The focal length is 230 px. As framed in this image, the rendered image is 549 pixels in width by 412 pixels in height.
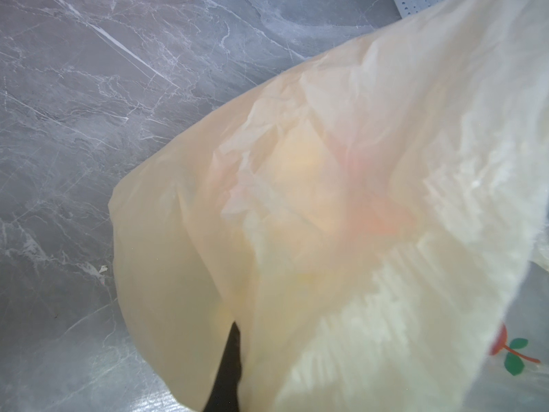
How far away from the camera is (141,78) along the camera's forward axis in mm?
255

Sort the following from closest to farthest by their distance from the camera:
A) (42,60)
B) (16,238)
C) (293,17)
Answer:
(16,238)
(42,60)
(293,17)

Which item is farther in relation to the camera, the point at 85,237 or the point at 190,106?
the point at 190,106

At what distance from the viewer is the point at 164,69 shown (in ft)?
0.871

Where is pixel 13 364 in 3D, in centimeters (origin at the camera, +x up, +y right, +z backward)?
(-12.8, -22.4, -17.2)

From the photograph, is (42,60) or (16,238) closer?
(16,238)

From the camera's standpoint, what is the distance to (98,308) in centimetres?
19.8

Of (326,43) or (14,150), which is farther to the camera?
(326,43)

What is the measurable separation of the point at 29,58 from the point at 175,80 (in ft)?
0.534

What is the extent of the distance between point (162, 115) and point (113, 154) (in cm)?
6.8

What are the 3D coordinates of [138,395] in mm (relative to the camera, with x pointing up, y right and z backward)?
(-158, -121, -194)

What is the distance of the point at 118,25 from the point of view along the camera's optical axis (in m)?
0.262

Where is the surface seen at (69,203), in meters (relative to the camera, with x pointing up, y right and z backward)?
(0.003, -0.207, -0.208)

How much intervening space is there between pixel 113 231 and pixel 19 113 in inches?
6.33

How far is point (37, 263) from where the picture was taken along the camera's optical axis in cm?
19.1

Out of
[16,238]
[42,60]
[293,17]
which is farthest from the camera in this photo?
[293,17]

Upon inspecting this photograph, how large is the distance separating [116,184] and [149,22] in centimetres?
20.6

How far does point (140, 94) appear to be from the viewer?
0.251 metres

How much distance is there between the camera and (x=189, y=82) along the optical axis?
270 mm

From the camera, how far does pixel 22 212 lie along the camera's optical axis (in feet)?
0.640

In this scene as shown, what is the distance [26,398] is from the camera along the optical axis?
0.561 ft

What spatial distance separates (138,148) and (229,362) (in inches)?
9.56

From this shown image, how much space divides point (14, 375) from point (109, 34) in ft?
1.128
